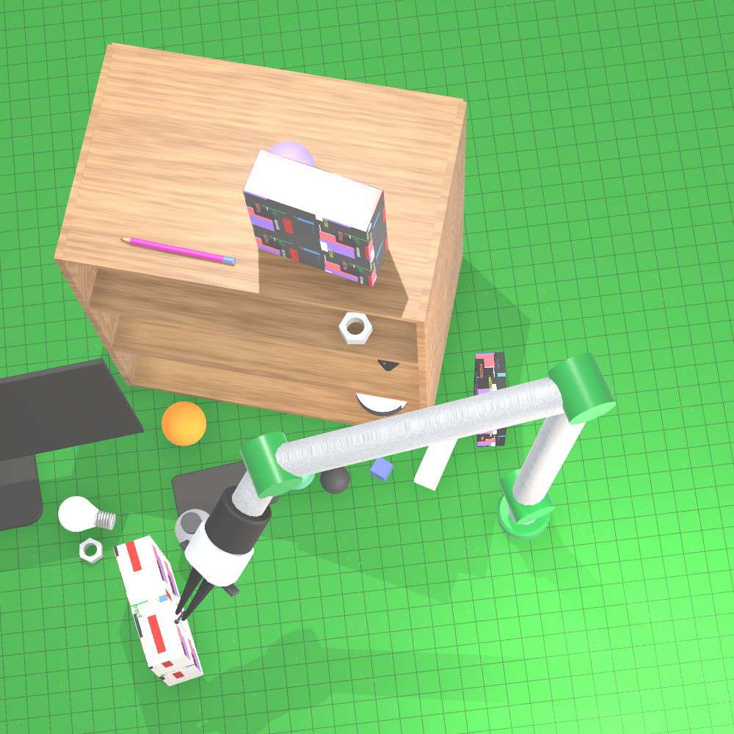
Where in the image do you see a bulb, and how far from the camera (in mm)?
(83, 515), 2868 mm

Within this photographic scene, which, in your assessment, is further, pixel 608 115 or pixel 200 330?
pixel 608 115

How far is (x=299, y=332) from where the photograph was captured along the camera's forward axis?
2577 millimetres

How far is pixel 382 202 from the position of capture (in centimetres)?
224.2

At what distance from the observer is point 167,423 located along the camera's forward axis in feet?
9.497

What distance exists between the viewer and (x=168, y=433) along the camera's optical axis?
9.506ft

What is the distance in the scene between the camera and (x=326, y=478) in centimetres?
287.5

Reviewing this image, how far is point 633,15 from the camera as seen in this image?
311.8 cm

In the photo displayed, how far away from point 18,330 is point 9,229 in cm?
17.1

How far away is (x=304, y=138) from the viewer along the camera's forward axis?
2.450m

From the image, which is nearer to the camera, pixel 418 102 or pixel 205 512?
pixel 418 102

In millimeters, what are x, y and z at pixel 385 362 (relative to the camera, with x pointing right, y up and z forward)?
(27, 6, 2758)

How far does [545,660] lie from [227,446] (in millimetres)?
578

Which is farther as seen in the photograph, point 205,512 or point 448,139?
point 205,512

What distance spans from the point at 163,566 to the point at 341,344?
44.6 centimetres

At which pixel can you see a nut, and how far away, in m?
(86, 545), 2.891 m

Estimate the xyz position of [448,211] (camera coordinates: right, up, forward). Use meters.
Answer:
(0.106, 0.200, 2.478)

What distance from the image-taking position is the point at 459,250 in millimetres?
2882

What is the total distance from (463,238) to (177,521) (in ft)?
2.109
